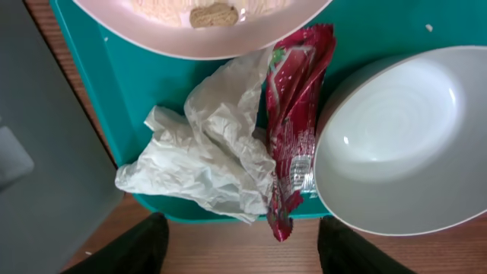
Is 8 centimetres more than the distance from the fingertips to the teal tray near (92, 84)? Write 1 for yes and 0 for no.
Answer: 0
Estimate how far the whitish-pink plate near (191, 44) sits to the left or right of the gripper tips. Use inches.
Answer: Left 1.2 inches
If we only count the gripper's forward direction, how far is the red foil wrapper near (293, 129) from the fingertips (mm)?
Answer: 84 millimetres
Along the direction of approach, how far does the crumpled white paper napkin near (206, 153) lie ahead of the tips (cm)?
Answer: 6.8 centimetres
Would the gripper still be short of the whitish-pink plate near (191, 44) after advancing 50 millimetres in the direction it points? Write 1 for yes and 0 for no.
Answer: 1
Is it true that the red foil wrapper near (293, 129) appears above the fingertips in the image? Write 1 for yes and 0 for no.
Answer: 1
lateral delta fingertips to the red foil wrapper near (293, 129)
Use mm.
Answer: Right 34 millimetres
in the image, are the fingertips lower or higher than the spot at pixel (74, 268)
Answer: Higher
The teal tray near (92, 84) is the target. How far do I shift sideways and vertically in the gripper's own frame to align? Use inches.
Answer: Left 4.0 inches, up 1.2 inches
